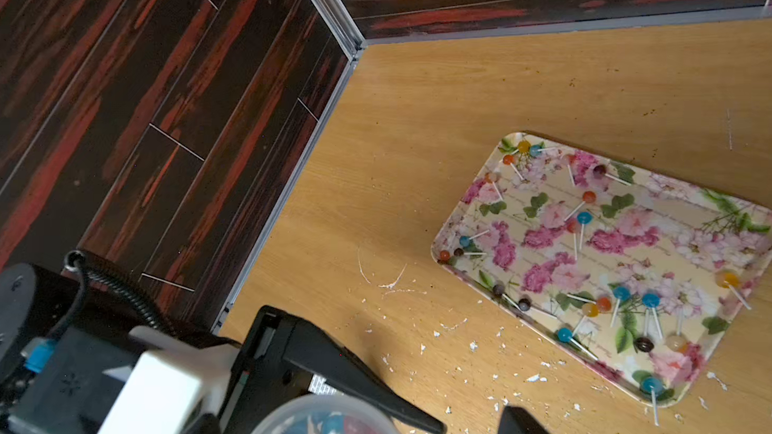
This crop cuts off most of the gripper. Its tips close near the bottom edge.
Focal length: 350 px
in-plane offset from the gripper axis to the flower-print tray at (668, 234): right by 33.5 centimeters and down by 8.7 centimeters
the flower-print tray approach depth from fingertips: 27.7 centimeters
